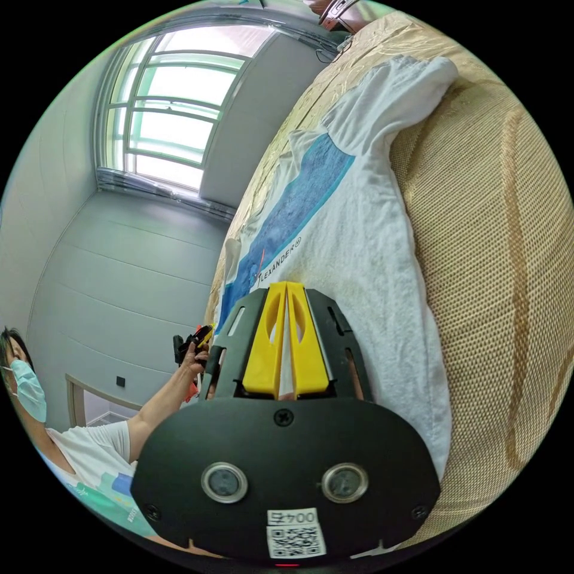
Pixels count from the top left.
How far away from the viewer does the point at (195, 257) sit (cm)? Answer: It's 201.5 cm away.
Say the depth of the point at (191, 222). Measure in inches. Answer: It's 84.1 in away.
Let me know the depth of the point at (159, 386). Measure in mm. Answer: 1308 mm or so.
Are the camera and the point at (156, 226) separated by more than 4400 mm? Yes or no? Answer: no
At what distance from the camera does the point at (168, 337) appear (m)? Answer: 1.554 m.
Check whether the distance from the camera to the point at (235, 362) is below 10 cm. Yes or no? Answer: yes
